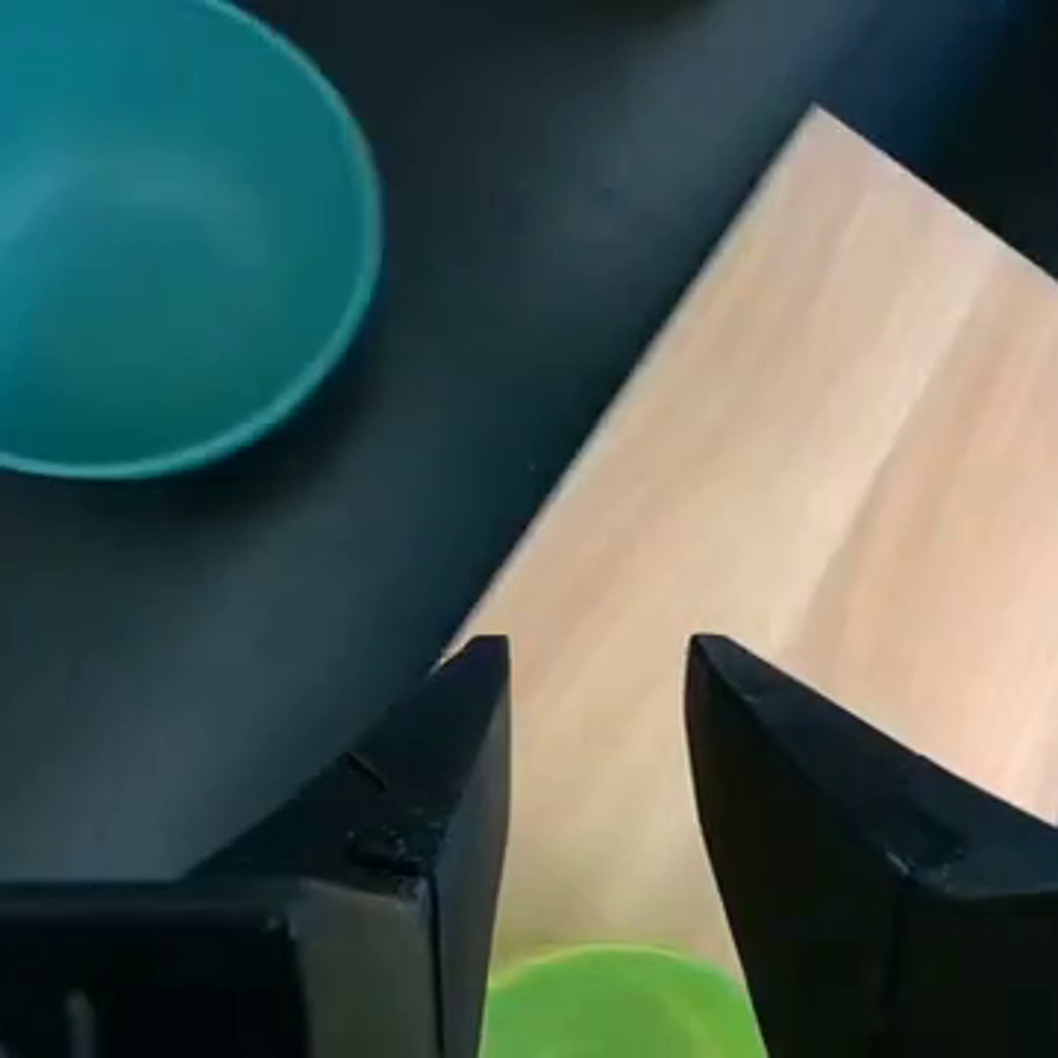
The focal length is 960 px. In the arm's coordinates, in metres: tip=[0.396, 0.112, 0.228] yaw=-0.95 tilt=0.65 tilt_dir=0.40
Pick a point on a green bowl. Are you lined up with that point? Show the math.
Green bowl: pixel (86, 195)
Going straight down, the gripper lands at: (446, 758)
Offset right in the image ≈ -0.126 m
Offset up in the image ≈ 0.178 m
Image right, in the arm's axes = (cos(yaw), sin(yaw)) = (cos(-0.95), sin(-0.95)) = (0.582, -0.813)
Image up, in the arm's axes = (-sin(yaw), cos(yaw)) = (0.813, 0.582)
Move = offset right × image right + offset up × image up = -0.126 × (0.582, -0.813) + 0.178 × (0.813, 0.582) = (0.071, 0.206) m
Goal = tip + move = (0.396, 0.112) + (0.071, 0.206) = (0.467, 0.318) m
Length of the move = √(0.071² + 0.206²) = 0.218 m
Lined up (within 0.02 m)? 0.218 ≥ 0.02, so no
